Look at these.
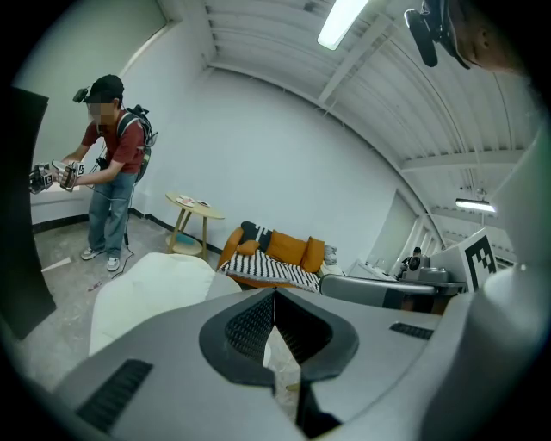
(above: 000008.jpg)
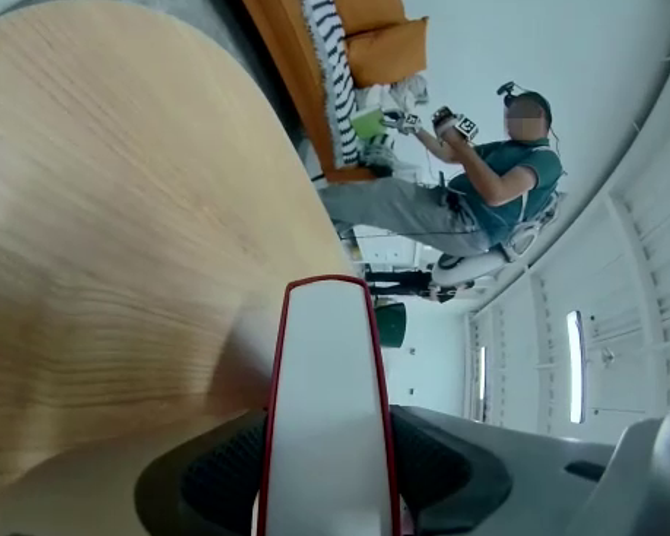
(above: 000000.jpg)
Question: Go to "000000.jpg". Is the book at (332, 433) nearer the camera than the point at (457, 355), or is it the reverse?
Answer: the book at (332, 433)

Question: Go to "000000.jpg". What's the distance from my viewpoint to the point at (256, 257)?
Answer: 0.19m

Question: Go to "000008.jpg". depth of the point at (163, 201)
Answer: 1.61m

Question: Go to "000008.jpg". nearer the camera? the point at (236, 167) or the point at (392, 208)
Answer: the point at (236, 167)

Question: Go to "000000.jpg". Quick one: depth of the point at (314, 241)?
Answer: 0.32m

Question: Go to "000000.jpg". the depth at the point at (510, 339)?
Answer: 3.46m

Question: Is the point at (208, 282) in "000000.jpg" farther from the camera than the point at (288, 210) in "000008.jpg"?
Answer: no

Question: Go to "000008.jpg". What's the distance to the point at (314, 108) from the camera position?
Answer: 1.64m

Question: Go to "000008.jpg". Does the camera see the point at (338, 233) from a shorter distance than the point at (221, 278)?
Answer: no

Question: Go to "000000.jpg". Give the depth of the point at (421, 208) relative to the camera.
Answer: 0.93m

